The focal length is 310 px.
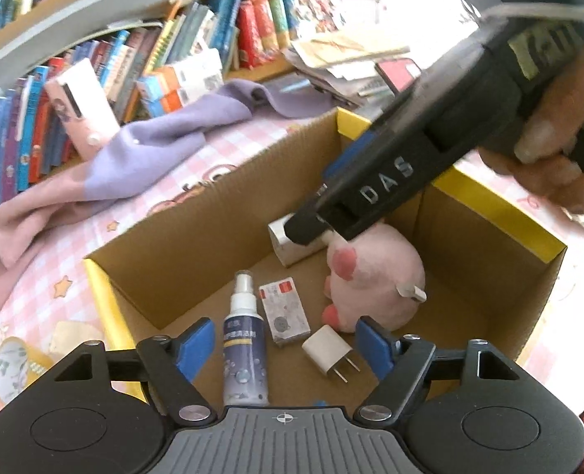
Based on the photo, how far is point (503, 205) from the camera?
0.171m

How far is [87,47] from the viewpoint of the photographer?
1.201ft

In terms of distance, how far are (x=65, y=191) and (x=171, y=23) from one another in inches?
13.63

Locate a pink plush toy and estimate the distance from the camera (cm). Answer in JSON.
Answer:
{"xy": [372, 290], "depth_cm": 19.5}

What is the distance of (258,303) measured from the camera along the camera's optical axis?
0.271 m

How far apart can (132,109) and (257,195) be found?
1.304 feet

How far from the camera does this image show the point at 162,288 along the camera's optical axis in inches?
9.48

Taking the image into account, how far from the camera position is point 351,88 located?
16.91 inches

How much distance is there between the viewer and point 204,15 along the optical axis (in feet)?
1.494

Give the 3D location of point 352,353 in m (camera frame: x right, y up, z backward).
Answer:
(0.048, -0.092, -0.228)

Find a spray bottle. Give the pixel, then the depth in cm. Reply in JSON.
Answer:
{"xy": [244, 335], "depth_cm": 22.4}

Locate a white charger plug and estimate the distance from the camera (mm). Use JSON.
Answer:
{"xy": [329, 351], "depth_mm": 215}

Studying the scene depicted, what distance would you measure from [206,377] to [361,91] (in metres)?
0.439

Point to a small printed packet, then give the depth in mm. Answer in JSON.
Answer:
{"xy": [285, 310], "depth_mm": 252}

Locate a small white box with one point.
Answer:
(289, 248)

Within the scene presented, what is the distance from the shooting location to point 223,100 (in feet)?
1.516

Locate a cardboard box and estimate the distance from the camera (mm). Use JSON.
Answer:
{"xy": [186, 228], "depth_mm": 225}

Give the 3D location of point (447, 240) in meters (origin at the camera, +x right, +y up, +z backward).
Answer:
(0.128, -0.002, -0.232)

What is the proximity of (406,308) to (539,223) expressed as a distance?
4.33 inches

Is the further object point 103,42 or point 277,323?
point 103,42

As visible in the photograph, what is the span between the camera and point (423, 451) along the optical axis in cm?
4.4

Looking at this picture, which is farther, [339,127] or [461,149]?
[339,127]

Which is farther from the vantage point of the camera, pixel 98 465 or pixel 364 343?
pixel 364 343
